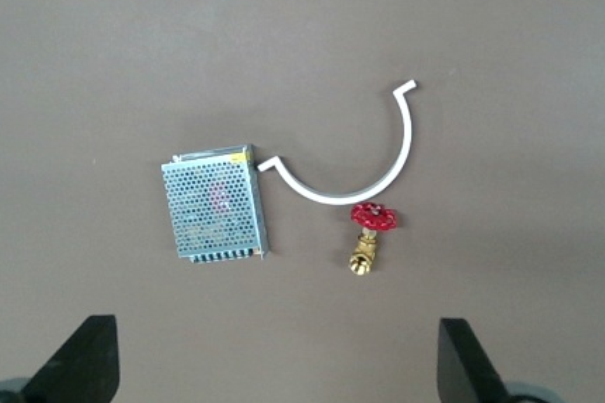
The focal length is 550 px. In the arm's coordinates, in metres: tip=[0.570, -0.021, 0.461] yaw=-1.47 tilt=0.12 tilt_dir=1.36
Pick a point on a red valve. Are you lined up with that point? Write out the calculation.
Red valve: at (371, 214)
Going straight down, the gripper lands at: (351, 174)
Offset right in the picture ≈ 0.022 m
Offset up in the picture ≈ -0.040 m
Picture right, in the arm's axes = (cos(yaw), sin(yaw)) = (cos(-1.47), sin(-1.47)) = (0.101, -0.995)
Picture up, in the arm's axes = (-sin(yaw), cos(yaw)) = (0.995, 0.101)
Move = offset right * picture right + offset up * picture up = 0.022 * (0.101, -0.995) + (-0.040) * (0.995, 0.101) = (-0.038, -0.026) m
Target = tip + move = (0.570, -0.021) + (-0.038, -0.026) = (0.532, -0.047) m
Distance to move = sqrt((-0.038)^2 + (-0.026)^2) = 0.046 m
Lined up (within 0.02 m)? 0.046 >= 0.02, so no
